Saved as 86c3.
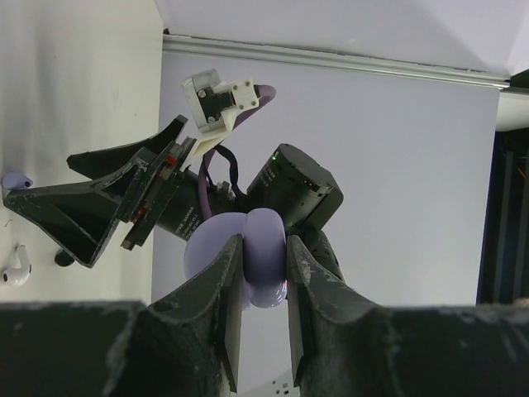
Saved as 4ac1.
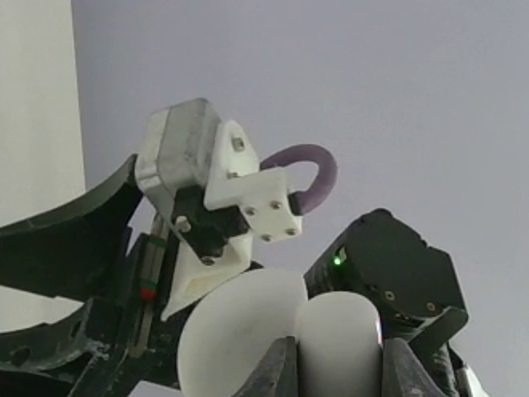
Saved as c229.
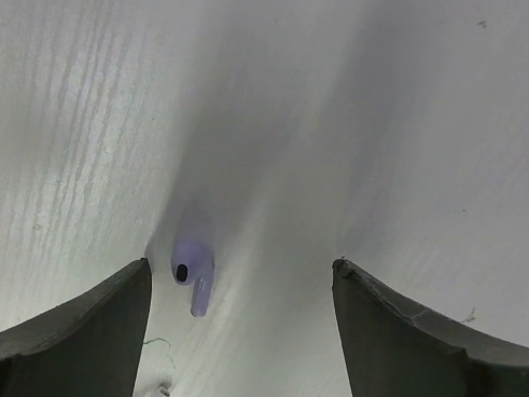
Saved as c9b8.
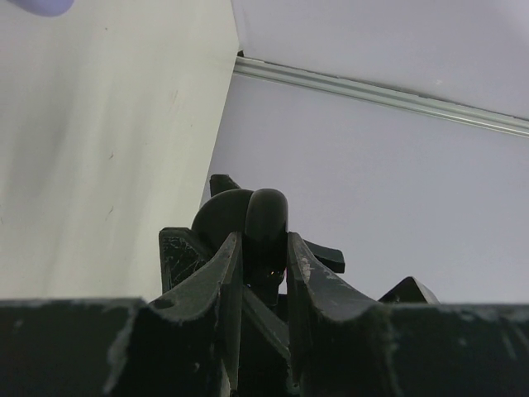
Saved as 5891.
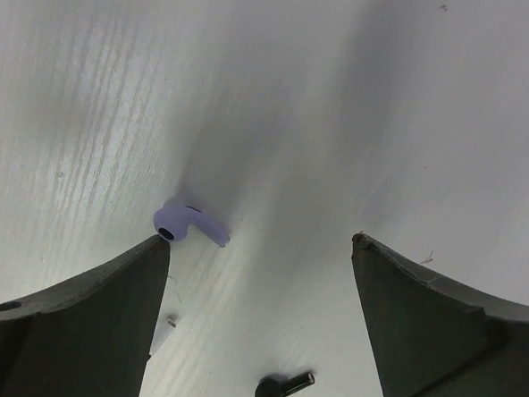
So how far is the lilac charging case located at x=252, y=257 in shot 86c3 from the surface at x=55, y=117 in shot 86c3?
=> Best guess: 26.7 cm.
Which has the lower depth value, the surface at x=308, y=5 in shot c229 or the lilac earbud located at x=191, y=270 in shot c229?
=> The surface at x=308, y=5 in shot c229, I think.
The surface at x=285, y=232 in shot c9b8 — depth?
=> The camera is 14.2 cm from the surface at x=285, y=232 in shot c9b8.
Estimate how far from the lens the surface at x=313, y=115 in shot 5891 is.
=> That's 13.6 cm.
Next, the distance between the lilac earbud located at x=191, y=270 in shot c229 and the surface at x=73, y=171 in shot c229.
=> Around 5.2 cm, point to point.
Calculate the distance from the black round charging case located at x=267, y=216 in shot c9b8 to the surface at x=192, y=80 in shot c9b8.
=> About 38.4 cm, straight-line.
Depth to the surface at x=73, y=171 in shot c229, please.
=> Estimated at 13.7 cm.
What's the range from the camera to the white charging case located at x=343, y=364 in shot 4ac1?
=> About 13.4 cm from the camera.
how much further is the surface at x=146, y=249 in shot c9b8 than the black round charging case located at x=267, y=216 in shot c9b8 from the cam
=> About 30.1 cm.
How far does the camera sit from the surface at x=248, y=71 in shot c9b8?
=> 75.8 cm, roughly.
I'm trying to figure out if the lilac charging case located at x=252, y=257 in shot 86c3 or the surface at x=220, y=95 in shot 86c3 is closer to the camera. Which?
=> The lilac charging case located at x=252, y=257 in shot 86c3.
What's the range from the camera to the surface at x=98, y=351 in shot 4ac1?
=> It's about 23.2 cm away.
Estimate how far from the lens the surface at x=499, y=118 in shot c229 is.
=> Estimated at 14.1 cm.
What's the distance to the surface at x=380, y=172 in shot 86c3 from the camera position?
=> Somewhere near 86.5 cm.
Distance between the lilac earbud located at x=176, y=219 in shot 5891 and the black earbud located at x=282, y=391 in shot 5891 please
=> Somewhere around 11.2 cm.
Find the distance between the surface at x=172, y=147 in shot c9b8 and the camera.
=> The surface at x=172, y=147 in shot c9b8 sits about 44.5 cm away.
